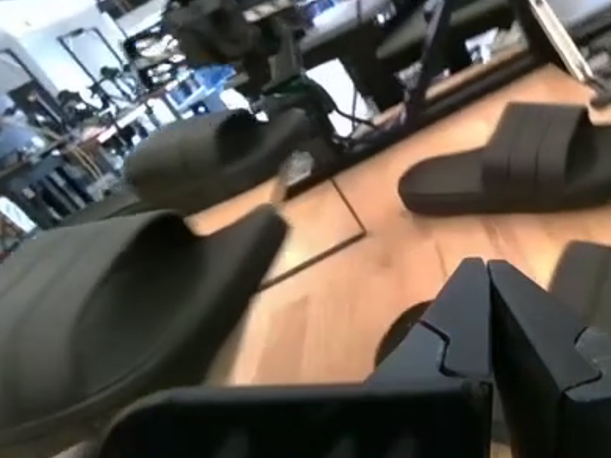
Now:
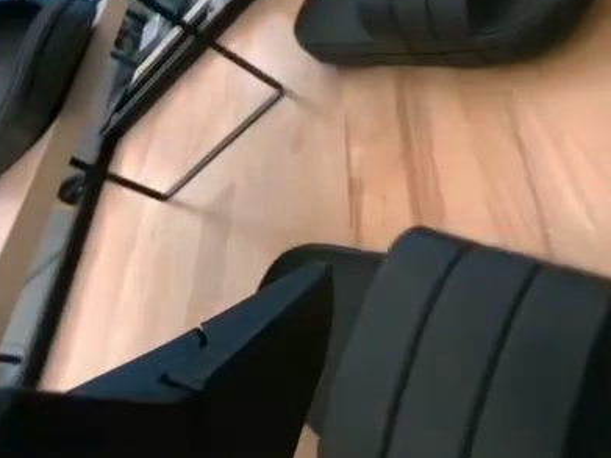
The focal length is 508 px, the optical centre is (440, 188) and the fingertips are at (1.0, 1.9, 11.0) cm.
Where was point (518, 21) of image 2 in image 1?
[596, 180]
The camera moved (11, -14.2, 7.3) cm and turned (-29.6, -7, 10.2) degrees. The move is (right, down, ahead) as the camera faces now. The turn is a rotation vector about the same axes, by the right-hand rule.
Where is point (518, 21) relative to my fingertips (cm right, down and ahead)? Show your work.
Same point in image 1: (596, 180)
Lens distortion: small
Corrected for the turn = (596, 180) rotated by (29.6, 7, -10.2) degrees = (672, -163)
Parallax in y = -163 - 21 = -184 px
Pixels from centre = -163 - 188 = -351 px
Depth = (focal length · move down - pixels from centre · move ahead) / parallax = (508 · (-14.2) - (-351) · 7.3) / (-184) = (-7213.6 - (-2562.3)) / (-184) = -4651.3 / (-184) = 25.3 cm
Right of the camera = (x - centre x) · depth / focal length = (518 - 440) · 25.3 / 508 = 3.9 cm
Down from the camera = (y - centre y) · depth / focal length = (21 - 188) · 25.3 / 508 = -8.3 cm
From the fingertips = (right, down, depth) - fingertips = (3.9, -8.3, 25.3) - (1.0, 1.9, 11.0) = (2.9, -10.2, 14.3) cm
Would closing now pinch that exact spot? no
